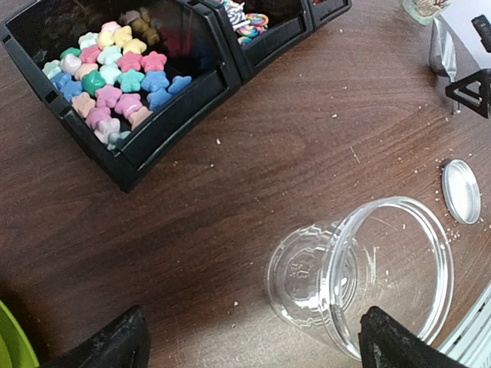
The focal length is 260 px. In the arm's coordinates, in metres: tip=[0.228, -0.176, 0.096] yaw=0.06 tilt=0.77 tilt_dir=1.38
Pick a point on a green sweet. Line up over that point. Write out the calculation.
Green sweet: pixel (93, 82)
Going straight down, the gripper lands at: (227, 302)
Offset right in the image ≈ -0.125 m
Offset up in the image ≈ 0.162 m
Image right, in the arm's axes = (cos(yaw), sin(yaw)) = (cos(0.06), sin(0.06)) = (0.998, 0.060)
Image up, in the arm's axes = (-sin(yaw), cos(yaw)) = (-0.060, 0.998)
Move = offset right * image right + offset up * image up = -0.125 * (0.998, 0.060) + 0.162 * (-0.060, 0.998) = (-0.134, 0.154) m
Goal = tip + move = (0.228, -0.176) + (-0.134, 0.154) = (0.094, -0.022) m
Length of the move = sqrt((-0.134)^2 + 0.154^2) = 0.204 m
Already lined up (within 0.02 m)? 0.204 >= 0.02, so no
